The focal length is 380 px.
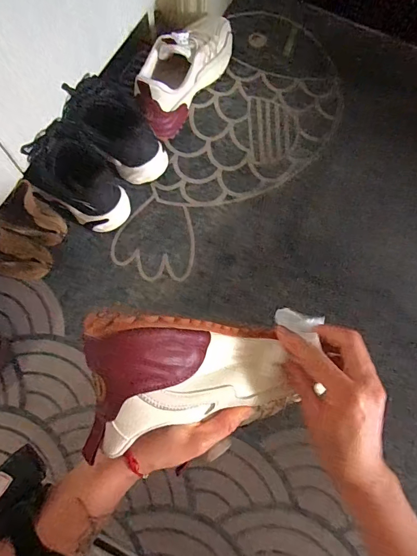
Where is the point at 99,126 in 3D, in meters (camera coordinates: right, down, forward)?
(-0.174, -0.241, 0.602)

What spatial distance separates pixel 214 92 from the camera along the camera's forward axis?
729 mm

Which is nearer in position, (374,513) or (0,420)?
(374,513)

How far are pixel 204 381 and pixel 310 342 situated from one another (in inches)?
3.86

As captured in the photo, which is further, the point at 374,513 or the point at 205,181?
the point at 205,181

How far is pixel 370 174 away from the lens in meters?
0.688

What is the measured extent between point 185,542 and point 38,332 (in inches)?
14.56

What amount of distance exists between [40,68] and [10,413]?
0.487 metres

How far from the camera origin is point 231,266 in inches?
24.46

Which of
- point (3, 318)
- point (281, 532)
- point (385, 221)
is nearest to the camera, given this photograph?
point (281, 532)

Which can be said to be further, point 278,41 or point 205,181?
point 278,41

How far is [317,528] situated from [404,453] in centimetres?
17.5

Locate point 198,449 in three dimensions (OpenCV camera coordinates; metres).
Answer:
(-0.008, 0.147, 0.323)

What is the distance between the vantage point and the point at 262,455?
0.543 meters

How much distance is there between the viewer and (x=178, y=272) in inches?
24.45

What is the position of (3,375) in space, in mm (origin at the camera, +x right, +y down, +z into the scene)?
(-306, 145, 564)

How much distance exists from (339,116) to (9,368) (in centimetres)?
72.6

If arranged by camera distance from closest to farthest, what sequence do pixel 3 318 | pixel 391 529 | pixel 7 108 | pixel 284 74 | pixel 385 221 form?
pixel 391 529 < pixel 7 108 < pixel 3 318 < pixel 385 221 < pixel 284 74

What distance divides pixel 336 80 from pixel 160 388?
730 mm

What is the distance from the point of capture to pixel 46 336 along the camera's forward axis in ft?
1.948

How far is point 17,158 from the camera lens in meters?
0.527

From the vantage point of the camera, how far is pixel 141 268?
624 millimetres

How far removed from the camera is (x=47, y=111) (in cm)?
54.1
